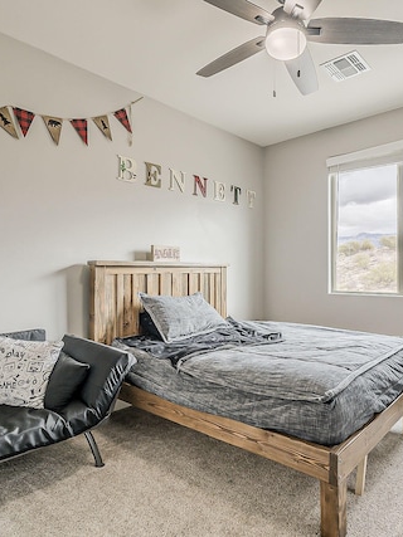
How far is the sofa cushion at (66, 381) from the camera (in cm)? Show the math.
Edge pixels: (75, 359), (50, 410)
Actual size ≈ 31.7 cm
Size in the image = √((75 - 50)² + (410 - 359)²) = 57 px
Focal length ≈ 370 px
Distance from the camera = focal length × actual size / size in the image = 370 × 31.7 / 57 = 205.8 cm
